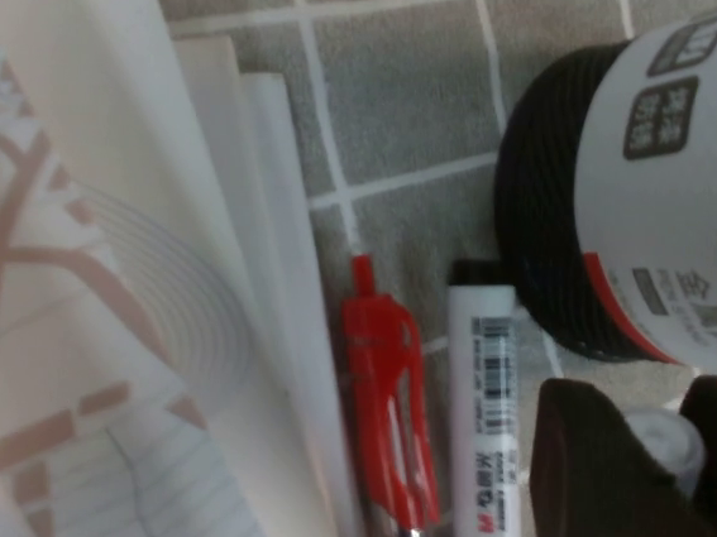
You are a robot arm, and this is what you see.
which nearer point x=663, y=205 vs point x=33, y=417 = point x=33, y=417
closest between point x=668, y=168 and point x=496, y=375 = point x=668, y=168
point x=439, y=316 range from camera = 0.18 m
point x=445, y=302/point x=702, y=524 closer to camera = point x=702, y=524
